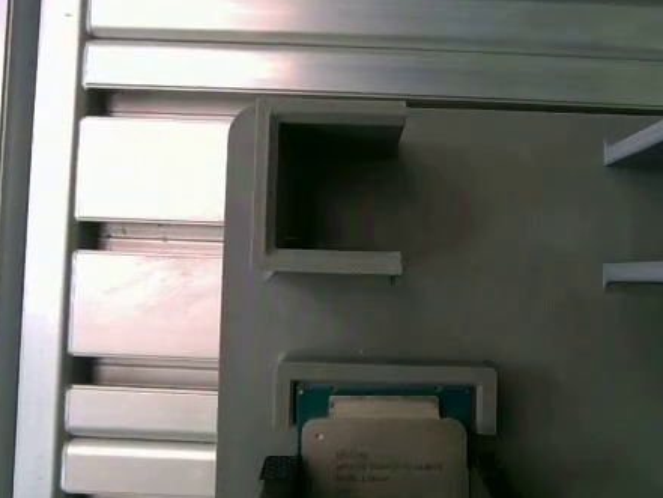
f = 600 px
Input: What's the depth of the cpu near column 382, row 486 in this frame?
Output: 151mm
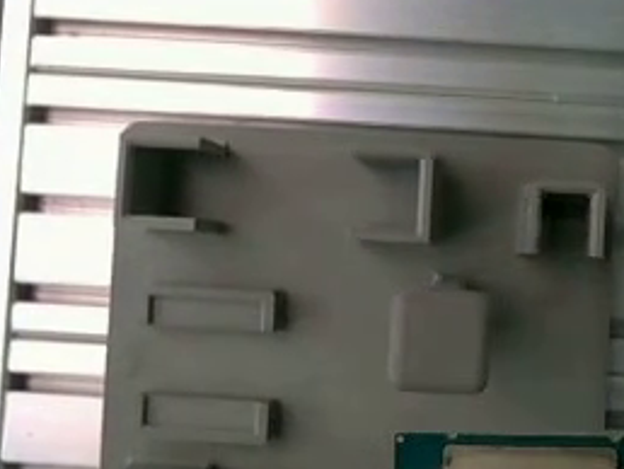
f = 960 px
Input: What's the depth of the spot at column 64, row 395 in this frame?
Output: 453mm
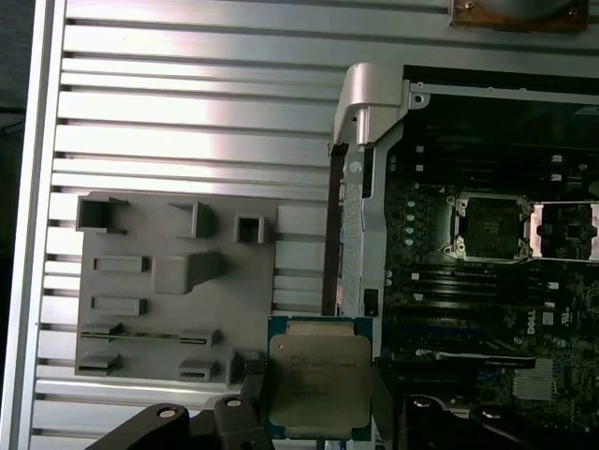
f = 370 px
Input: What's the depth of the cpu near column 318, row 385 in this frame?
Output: 152mm
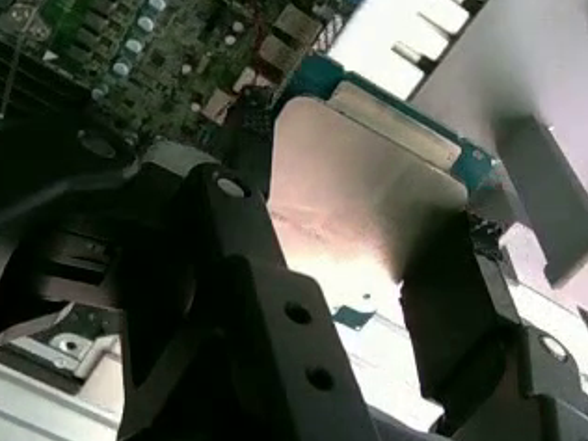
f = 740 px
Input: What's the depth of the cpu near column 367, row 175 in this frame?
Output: 145mm
